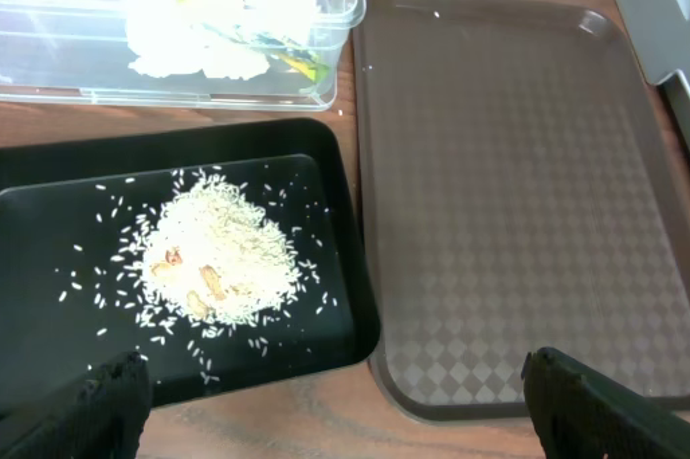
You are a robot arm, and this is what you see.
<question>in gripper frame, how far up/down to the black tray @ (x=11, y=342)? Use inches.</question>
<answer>5.0 down</answer>
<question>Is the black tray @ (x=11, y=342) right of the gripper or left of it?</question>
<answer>left</answer>
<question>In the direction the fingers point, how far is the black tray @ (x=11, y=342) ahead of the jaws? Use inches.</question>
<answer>5.8</answer>
